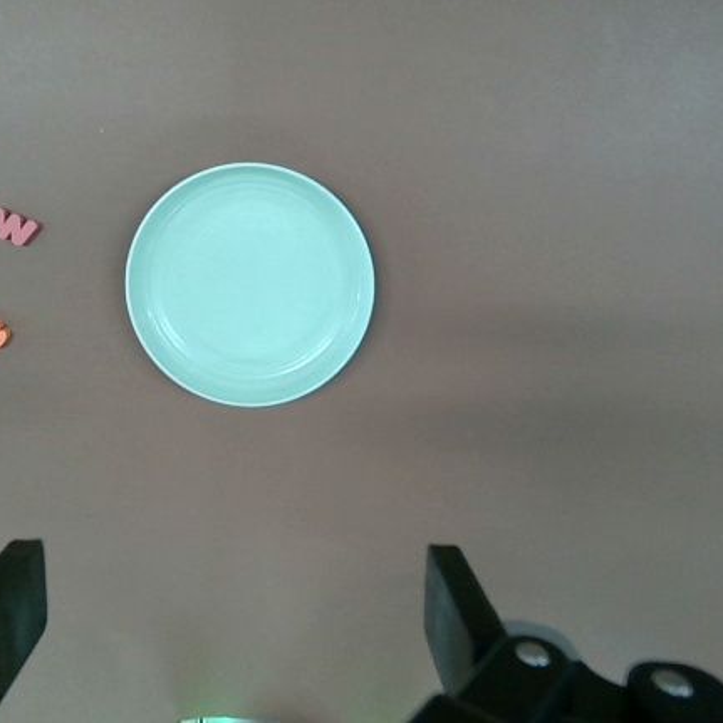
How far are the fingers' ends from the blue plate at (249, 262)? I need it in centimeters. about 38.5 centimeters
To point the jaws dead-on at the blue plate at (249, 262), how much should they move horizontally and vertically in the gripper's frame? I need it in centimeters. left 1.4 centimeters / up 6.6 centimeters
